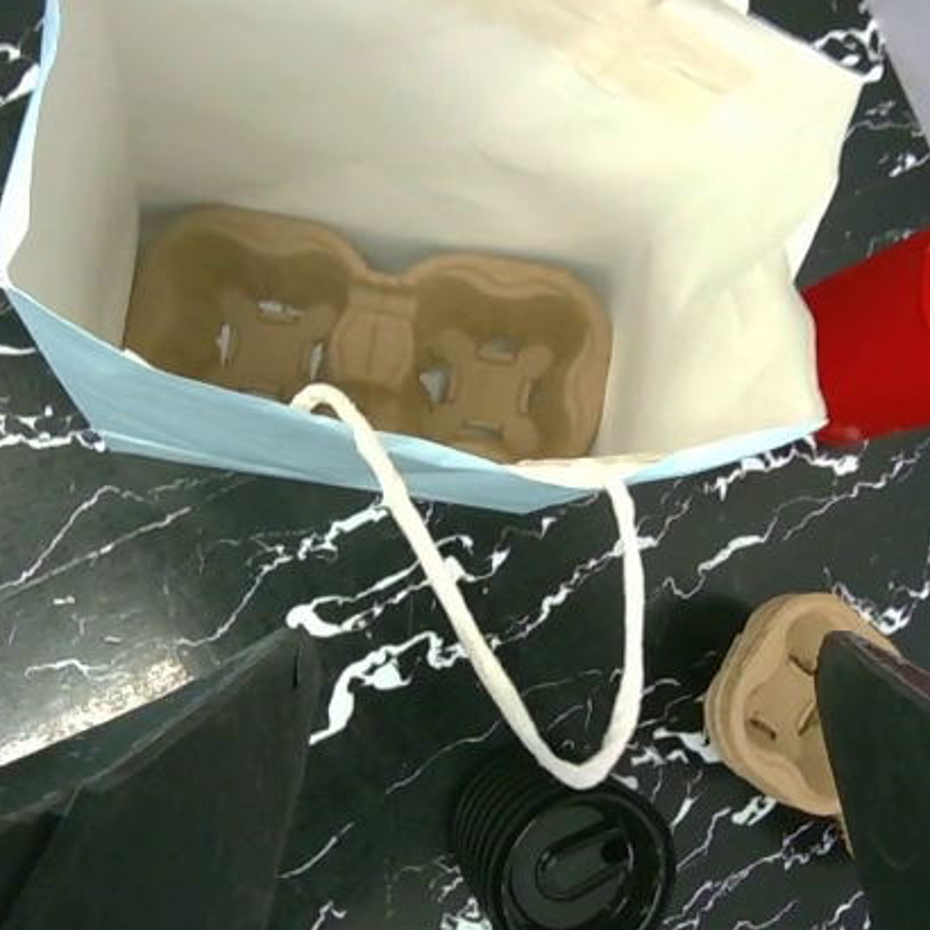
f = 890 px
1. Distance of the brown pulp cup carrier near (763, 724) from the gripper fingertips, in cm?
The gap is 38.6cm.
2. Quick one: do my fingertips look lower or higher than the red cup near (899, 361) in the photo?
The fingertips are lower in the photo.
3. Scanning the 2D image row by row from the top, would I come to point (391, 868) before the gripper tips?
No.
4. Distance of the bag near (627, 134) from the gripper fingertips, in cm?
The gap is 22.5cm.
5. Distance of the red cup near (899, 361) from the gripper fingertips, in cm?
The gap is 37.2cm.
